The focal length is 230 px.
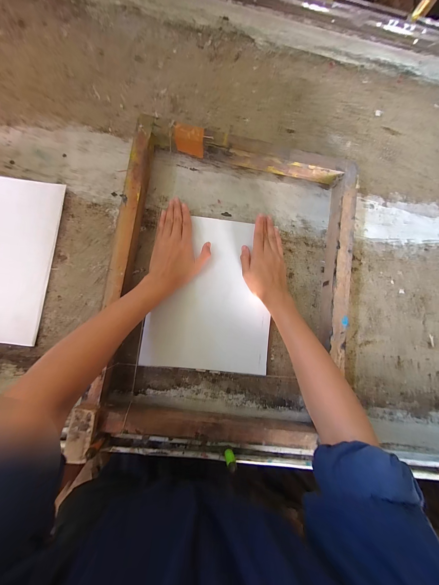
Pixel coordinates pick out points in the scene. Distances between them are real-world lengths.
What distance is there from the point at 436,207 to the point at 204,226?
49.9 centimetres

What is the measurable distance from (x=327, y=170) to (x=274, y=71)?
0.851 feet

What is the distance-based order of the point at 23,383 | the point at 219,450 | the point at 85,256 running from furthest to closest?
the point at 85,256 → the point at 219,450 → the point at 23,383

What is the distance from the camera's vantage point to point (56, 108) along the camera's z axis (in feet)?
1.362

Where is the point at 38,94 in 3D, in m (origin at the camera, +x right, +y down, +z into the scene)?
(-0.332, -0.363, 0.416)

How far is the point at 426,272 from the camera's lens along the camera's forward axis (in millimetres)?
463

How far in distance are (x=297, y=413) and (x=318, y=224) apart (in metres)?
0.359

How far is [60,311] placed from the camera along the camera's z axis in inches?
15.22

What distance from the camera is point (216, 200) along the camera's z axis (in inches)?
17.13

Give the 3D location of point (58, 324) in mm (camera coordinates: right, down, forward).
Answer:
(-272, 54, 384)

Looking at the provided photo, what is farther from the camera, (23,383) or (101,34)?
(101,34)

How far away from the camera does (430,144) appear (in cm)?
49.4

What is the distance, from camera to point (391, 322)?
0.441m

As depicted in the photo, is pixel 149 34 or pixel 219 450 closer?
pixel 219 450

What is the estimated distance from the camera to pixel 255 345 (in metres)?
0.403

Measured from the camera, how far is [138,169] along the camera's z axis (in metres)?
0.377

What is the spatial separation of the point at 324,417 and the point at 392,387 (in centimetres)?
24.0

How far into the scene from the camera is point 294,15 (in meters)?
0.490

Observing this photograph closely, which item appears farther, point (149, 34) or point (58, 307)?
point (149, 34)

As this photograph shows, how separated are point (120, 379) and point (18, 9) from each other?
28.85 inches

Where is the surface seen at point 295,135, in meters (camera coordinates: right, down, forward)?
(0.159, -0.327, 0.470)

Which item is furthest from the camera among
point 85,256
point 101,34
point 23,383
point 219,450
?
point 101,34

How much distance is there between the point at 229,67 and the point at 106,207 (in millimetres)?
384
